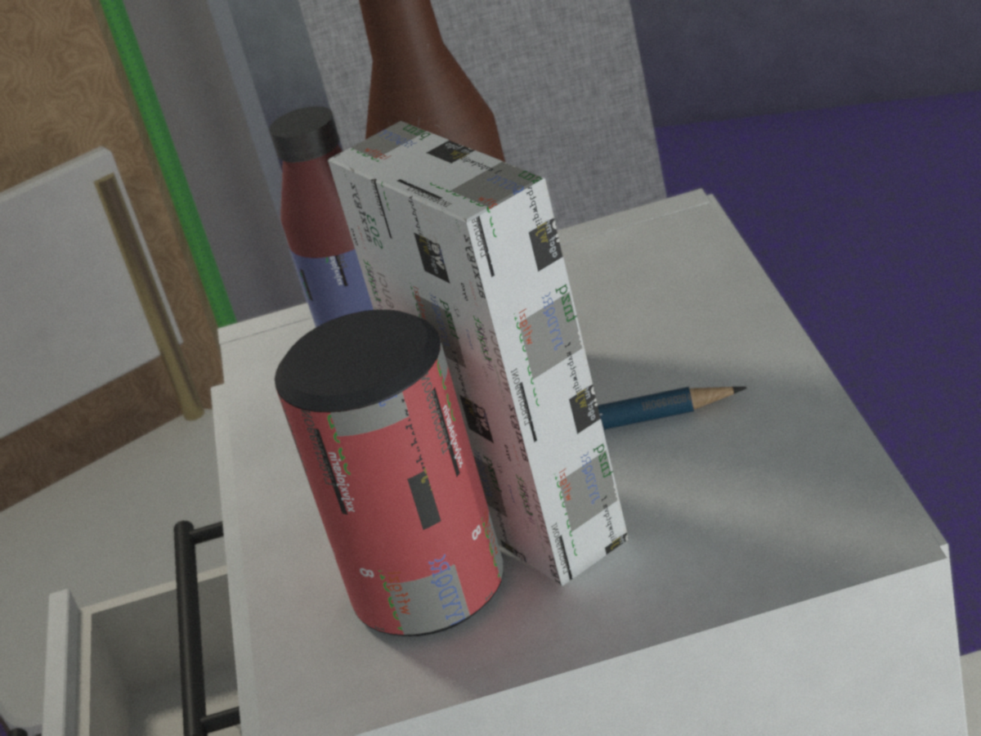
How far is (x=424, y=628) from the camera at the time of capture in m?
0.714

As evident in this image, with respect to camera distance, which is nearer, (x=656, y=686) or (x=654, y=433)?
(x=656, y=686)

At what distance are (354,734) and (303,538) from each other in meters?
0.133

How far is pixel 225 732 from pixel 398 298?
0.383m

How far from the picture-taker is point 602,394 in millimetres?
836

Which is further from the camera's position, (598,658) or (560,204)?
(560,204)

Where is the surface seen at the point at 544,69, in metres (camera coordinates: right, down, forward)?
(0.071, -0.392, 2.321)

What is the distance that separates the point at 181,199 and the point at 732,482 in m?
1.783

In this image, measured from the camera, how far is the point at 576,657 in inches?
27.15

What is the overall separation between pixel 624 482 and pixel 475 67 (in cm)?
159.1

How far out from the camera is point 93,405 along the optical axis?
2.473 metres

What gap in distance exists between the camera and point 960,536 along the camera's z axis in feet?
8.194

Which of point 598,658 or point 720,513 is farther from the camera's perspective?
point 720,513

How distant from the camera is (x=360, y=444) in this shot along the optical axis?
0.664 m

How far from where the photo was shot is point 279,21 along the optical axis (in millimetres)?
3786

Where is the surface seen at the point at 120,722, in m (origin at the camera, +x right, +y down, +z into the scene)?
(-0.209, 0.201, 1.001)

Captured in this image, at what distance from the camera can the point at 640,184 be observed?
7.981 ft

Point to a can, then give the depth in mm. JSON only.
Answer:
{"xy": [391, 470], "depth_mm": 671}
